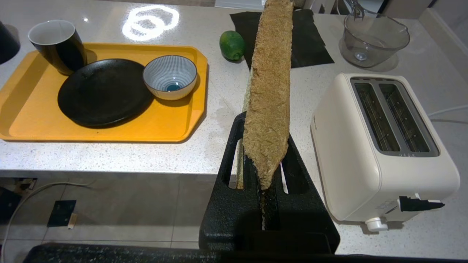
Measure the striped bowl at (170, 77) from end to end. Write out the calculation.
Real span ≈ 11.2 cm
Edges: (143, 77), (196, 77)
Span in the image = 196 − 143 = 53 px
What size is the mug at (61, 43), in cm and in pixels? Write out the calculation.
Real span ≈ 8.8 cm
Edges: (44, 57), (77, 32)
Span in the image = √((77 − 44)² + (57 − 32)²) = 41 px
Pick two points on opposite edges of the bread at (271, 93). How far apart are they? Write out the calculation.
Real span ≈ 1.6 cm
Edges: (250, 91), (289, 96)
Span in the image = √((289 − 250)² + (96 − 91)²) = 39 px
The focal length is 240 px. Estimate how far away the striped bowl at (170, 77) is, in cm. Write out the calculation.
Distance = focal length × real span / span in the image = 240 × 11.2 / 53 = 50.7 cm
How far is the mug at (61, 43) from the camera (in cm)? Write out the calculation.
Distance = focal length × real span / span in the image = 240 × 8.8 / 41 = 51.5 cm
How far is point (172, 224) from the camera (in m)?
1.19
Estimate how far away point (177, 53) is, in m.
0.64
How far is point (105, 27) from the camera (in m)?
0.68
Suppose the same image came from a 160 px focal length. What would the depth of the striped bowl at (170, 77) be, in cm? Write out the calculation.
Distance = focal length × real span / span in the image = 160 × 11.2 / 53 = 33.8 cm
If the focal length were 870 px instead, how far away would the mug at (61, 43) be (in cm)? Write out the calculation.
Distance = focal length × real span / span in the image = 870 × 8.8 / 41 = 186.7 cm
